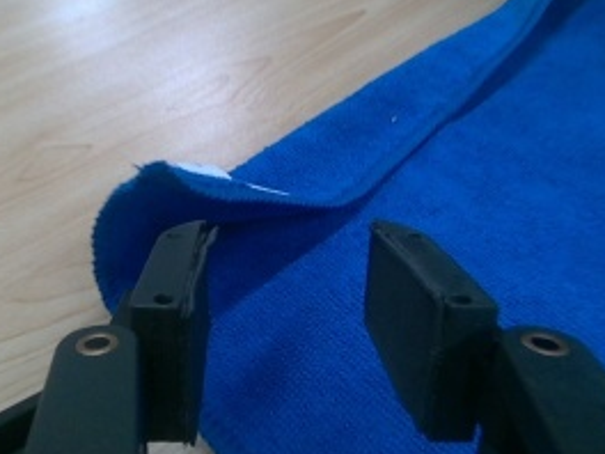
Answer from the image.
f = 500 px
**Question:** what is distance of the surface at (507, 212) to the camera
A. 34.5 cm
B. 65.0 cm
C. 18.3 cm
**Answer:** C

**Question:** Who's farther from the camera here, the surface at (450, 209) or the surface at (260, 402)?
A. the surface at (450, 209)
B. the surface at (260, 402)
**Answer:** A

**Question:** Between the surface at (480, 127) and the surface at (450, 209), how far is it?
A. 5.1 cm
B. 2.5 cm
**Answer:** A

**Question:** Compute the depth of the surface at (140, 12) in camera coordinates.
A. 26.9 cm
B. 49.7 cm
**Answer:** A

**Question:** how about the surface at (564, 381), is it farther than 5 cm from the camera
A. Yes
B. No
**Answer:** A

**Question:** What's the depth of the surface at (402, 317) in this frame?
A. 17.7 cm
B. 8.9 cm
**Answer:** B

